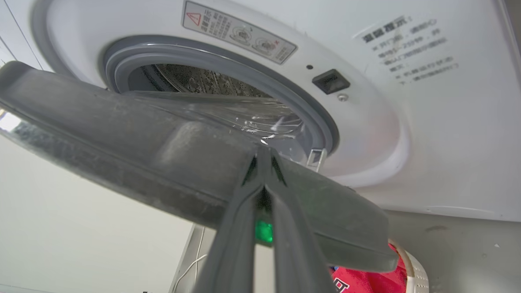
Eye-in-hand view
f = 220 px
For my depth test, please say which of point (292, 83) and point (396, 103) is the farther object. Reply in plain English. Answer: Between point (292, 83) and point (396, 103), the more distant from the lens is point (292, 83).
Range to point (27, 24) (mm)? Reply in plain English. Answer: Point (27, 24) lies at roughly 198 mm from the camera.
Is the separation between point (458, 229) and the camera under 1000 mm? True or false? Answer: True
How distant is point (396, 103) from point (292, 83) (mm)? Reply in plain English. Answer: The 3D distance between point (292, 83) and point (396, 103) comes to 85 mm.
Work out how far point (437, 55) is from point (458, 229). (Unit: mm) Reply in plain English. Answer: The straight-line distance between point (437, 55) and point (458, 229) is 510 mm.
Of point (437, 55) and point (452, 108), which lies nearer to the camera? Reply in plain English. Answer: Of point (452, 108) and point (437, 55), the one nearer the lens is point (437, 55).
Tell me the distance from the viewpoint to point (88, 16). (Unit: mm) Reply in plain English. Answer: The range from the camera to point (88, 16) is 181 mm.
What's the 3D distance point (27, 24) to point (88, 16) (mm)? Reply in plain English. Answer: Point (27, 24) and point (88, 16) sit about 82 mm from each other.
